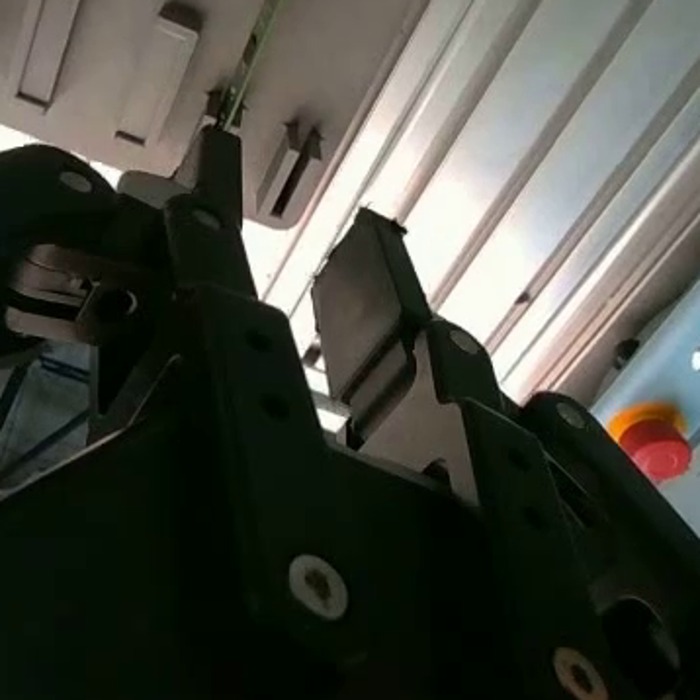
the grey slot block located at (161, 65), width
1.9 centimeters.

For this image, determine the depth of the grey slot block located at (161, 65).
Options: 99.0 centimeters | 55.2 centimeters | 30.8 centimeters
30.8 centimeters

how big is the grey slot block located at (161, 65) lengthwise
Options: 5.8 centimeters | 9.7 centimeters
5.8 centimeters

